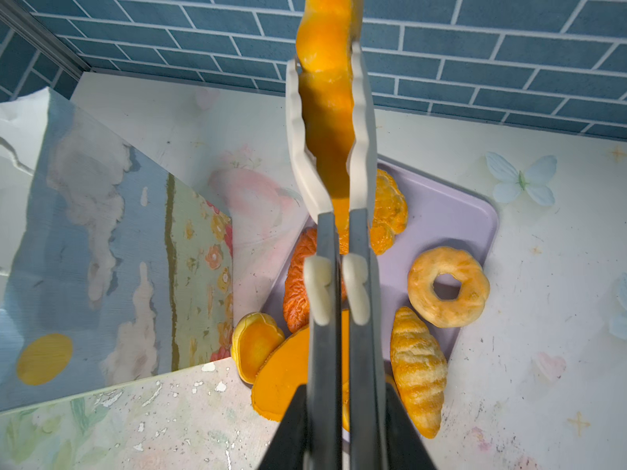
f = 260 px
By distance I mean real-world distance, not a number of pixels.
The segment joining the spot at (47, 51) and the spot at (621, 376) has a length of 44.1 inches.
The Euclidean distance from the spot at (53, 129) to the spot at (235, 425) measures 14.9 inches.
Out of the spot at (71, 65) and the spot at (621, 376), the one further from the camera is the spot at (71, 65).
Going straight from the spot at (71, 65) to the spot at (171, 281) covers 24.9 inches.
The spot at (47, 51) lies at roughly 24.4 inches from the camera.
